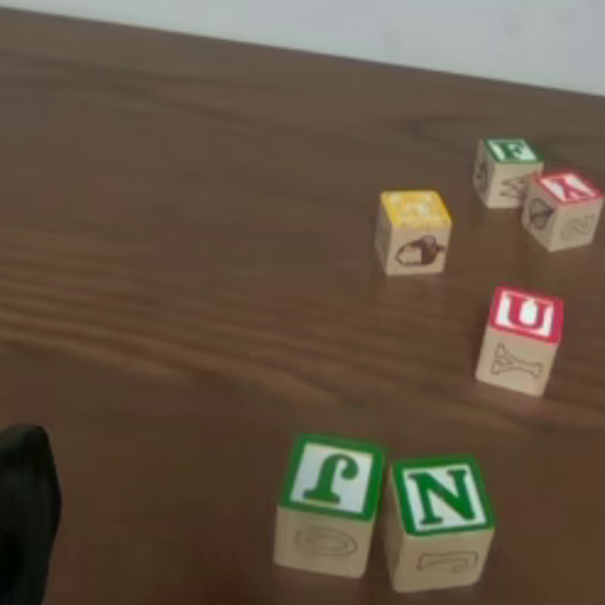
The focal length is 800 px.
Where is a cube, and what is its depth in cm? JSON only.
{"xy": [326, 508], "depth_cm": 24.4}
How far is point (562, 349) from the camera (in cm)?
36.2
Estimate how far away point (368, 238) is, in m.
0.415
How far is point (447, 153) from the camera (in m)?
0.503
